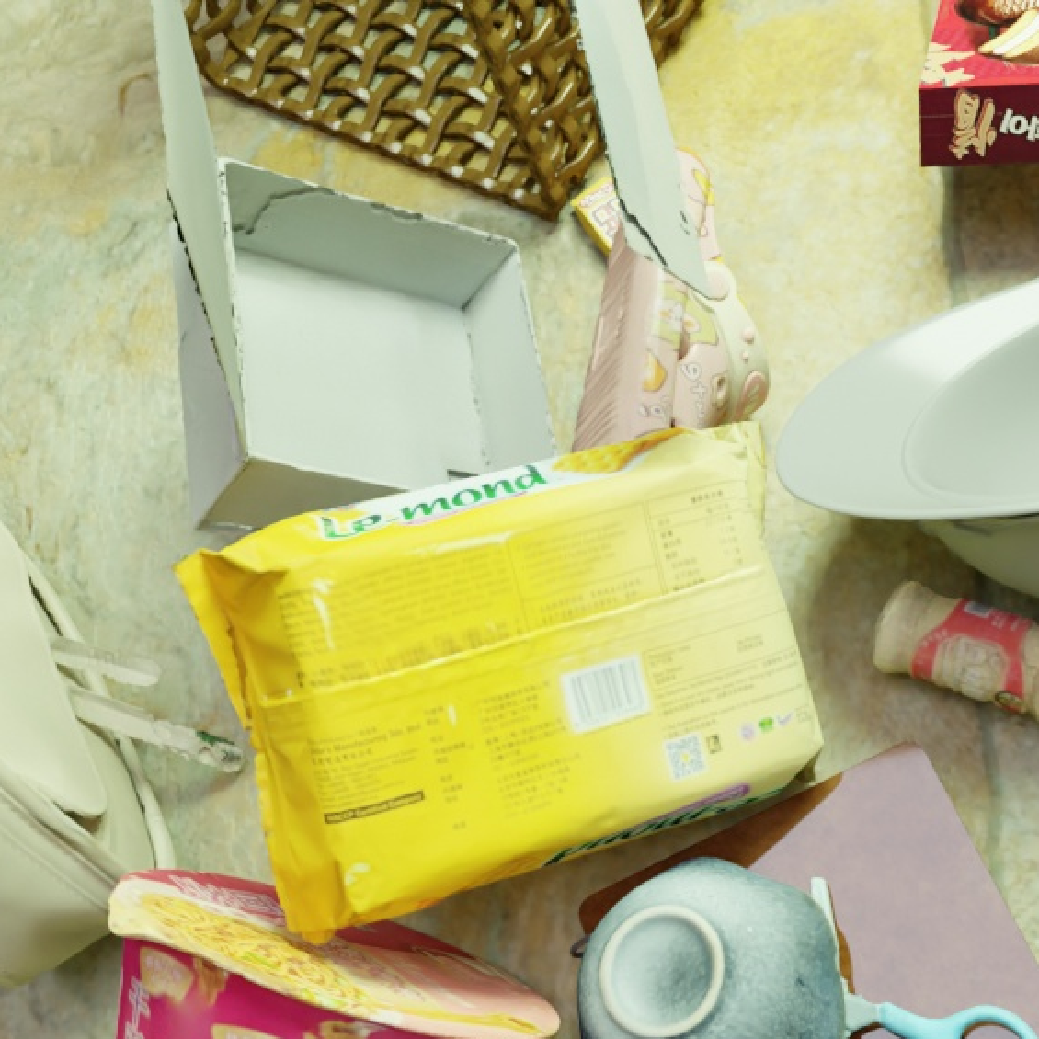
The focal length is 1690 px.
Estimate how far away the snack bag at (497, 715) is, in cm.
65.0
